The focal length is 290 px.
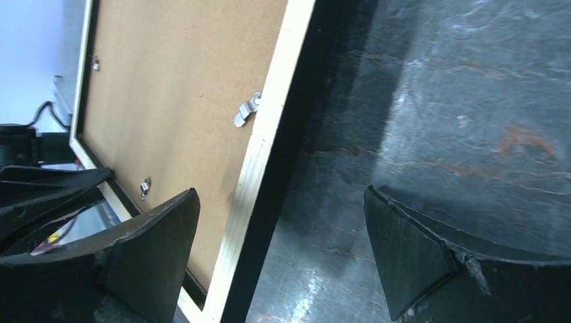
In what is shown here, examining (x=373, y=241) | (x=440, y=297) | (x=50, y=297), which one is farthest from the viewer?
(x=373, y=241)

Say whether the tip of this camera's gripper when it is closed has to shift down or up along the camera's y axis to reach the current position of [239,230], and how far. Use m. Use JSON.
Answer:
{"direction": "down", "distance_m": 0.019}

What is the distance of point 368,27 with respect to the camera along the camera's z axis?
14.6 centimetres

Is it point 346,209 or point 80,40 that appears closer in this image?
point 346,209

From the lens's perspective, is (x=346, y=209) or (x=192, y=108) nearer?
(x=346, y=209)

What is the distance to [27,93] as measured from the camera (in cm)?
73.5

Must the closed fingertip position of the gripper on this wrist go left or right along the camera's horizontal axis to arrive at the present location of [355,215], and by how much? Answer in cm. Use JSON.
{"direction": "right", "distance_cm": 4.1}

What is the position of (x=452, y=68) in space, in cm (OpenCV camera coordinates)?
(7.1, -4.0, 12.2)

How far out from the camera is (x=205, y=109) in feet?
0.635

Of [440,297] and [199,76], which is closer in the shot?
[440,297]

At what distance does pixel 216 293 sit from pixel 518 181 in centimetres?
15.3

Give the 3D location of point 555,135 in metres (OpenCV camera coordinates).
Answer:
(0.096, -0.010, 0.102)

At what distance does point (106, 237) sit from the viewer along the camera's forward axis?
8.6 cm

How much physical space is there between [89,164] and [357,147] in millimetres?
302

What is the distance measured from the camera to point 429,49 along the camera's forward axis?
12.8 cm

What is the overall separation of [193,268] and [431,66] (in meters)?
0.185

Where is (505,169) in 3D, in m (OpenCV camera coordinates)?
(0.086, 0.003, 0.113)

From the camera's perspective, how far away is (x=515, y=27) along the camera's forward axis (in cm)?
10.7

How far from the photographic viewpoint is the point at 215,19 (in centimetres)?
18.8

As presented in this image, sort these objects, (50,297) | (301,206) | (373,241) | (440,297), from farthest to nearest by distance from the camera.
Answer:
(301,206)
(373,241)
(440,297)
(50,297)

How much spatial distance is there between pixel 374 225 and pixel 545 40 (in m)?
0.093

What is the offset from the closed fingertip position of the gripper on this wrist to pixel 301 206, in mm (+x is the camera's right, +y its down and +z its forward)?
(13, 12, 39)

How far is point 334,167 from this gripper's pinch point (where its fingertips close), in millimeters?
38

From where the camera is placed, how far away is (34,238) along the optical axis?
0.227 metres

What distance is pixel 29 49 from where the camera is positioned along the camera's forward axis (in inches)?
27.18

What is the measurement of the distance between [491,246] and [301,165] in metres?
0.118

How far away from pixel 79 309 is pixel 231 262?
0.314 ft
